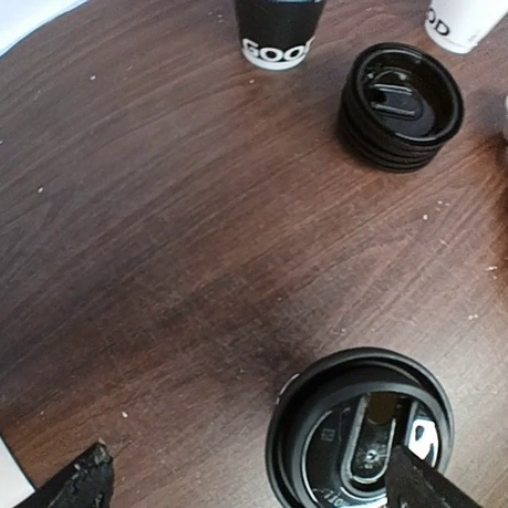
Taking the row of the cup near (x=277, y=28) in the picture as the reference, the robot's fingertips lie below it.
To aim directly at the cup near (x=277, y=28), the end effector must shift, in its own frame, up.
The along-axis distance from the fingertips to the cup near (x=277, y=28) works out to 24.5cm.
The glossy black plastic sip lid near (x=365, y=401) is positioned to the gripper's right.
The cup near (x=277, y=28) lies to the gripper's right.
